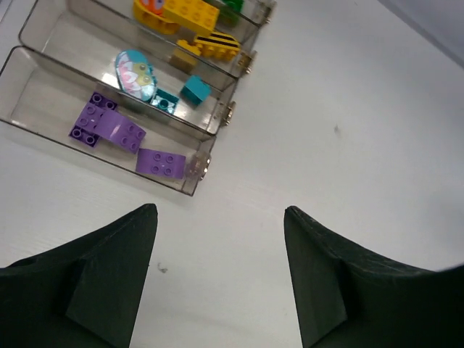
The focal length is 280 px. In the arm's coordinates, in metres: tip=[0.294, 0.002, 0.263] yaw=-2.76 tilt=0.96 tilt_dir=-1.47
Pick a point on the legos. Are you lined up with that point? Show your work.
Legos: at (190, 13)
Going straight down, the gripper lands at: (157, 194)
Error right in the picture ≈ 0.028 m
Error up in the picture ≈ 0.223 m
Picture right, in the arm's axes = (cos(yaw), sin(yaw)) = (cos(-2.76), sin(-2.76)) = (-0.928, -0.372)
Picture up, in the arm's axes = (-sin(yaw), cos(yaw)) = (0.372, -0.928)
Move = error right * picture right + error up * picture up = 0.028 * (-0.928, -0.372) + 0.223 * (0.372, -0.928) = (0.057, -0.217) m
New position = tip + move = (0.294, 0.002) + (0.057, -0.217) = (0.351, -0.215) m
Distance to move = sqrt(0.057^2 + (-0.217)^2) = 0.224 m
Lined up (within 0.02 m)? 0.224 >= 0.02, so no
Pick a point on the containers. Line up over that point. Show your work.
Containers: at (59, 114)
Going straight down, the gripper lands at: (157, 194)
Error right in the picture ≈ -0.120 m
Error up in the picture ≈ 0.098 m
Picture right, in the arm's axes = (cos(yaw), sin(yaw)) = (cos(-2.76), sin(-2.76)) = (-0.928, -0.372)
Picture up, in the arm's axes = (-sin(yaw), cos(yaw)) = (0.372, -0.928)
Move = error right * picture right + error up * picture up = -0.120 * (-0.928, -0.372) + 0.098 * (0.372, -0.928) = (0.148, -0.046) m
New position = tip + move = (0.294, 0.002) + (0.148, -0.046) = (0.442, -0.044) m
Distance to move = sqrt(0.148^2 + (-0.046)^2) = 0.155 m
Lined up before the move (within 0.02 m)? 0.155 >= 0.02, so no
